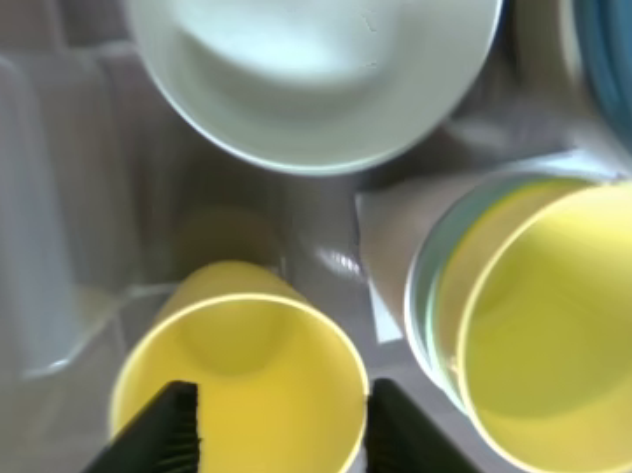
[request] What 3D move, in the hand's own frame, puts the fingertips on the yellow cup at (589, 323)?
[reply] right: 106 millimeters, then down: 43 millimeters, then forward: 79 millimeters
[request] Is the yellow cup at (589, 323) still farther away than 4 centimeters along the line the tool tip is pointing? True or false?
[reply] true
